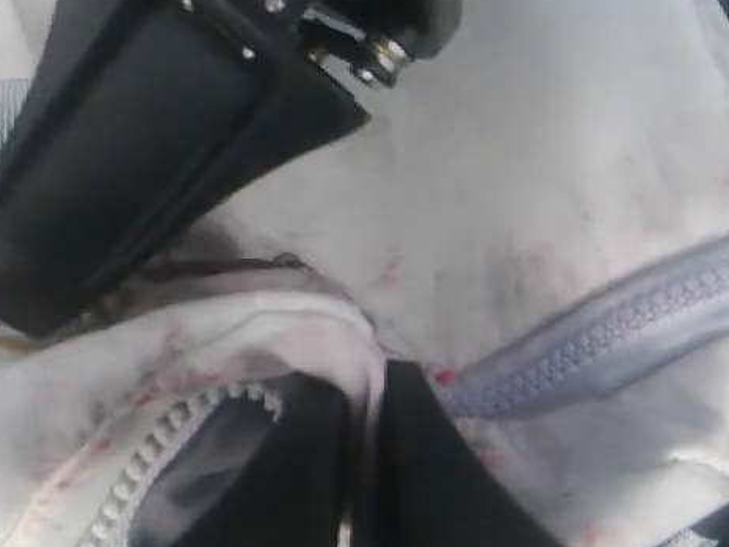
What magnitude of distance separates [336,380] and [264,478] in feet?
0.084

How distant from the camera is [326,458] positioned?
89mm

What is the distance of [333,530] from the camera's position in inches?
2.96

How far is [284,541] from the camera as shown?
73mm

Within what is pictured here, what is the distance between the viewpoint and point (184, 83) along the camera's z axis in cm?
10.9

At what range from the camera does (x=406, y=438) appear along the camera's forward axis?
9.3cm

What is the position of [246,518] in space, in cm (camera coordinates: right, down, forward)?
(-1.1, 2.3, 7.7)

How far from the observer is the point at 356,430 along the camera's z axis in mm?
100

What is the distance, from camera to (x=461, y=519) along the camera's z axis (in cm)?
7.8

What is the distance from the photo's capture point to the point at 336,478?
0.288ft

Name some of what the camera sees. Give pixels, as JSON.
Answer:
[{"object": "zipper teeth", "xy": [268, 398]}]

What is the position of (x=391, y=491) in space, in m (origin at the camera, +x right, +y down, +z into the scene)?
(0.003, 0.024, 0.087)
